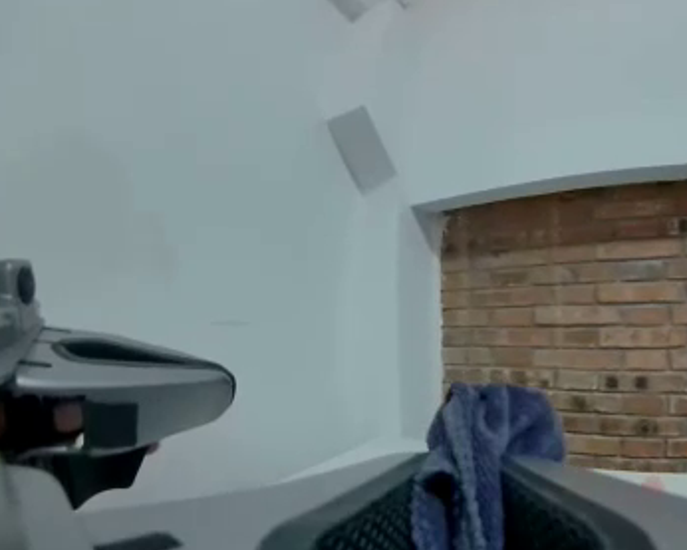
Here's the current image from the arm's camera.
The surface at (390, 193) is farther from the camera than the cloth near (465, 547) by 82 cm.
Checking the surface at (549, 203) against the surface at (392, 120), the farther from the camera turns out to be the surface at (392, 120).
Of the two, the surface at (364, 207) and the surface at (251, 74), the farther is the surface at (364, 207).
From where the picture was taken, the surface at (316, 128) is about 87 cm away.
